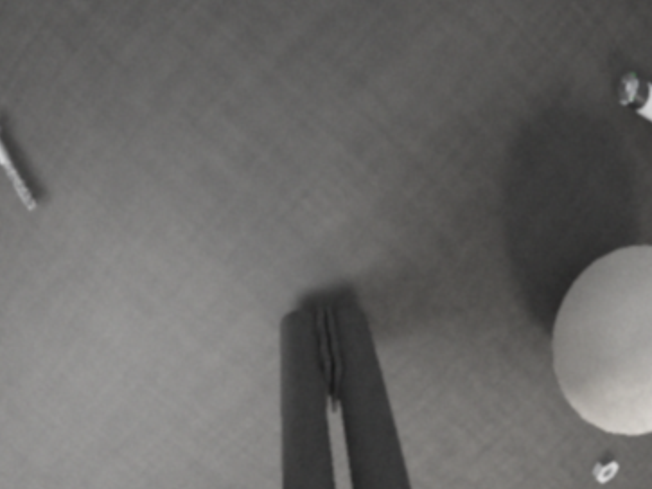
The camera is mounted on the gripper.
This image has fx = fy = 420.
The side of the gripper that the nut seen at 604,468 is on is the right.
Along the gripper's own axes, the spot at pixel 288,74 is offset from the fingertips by 0.01 m left, 0.06 m up and 0.02 m forward.
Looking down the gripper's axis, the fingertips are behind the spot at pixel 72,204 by 0.02 m.
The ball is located 0.08 m from the end effector's fingertips.
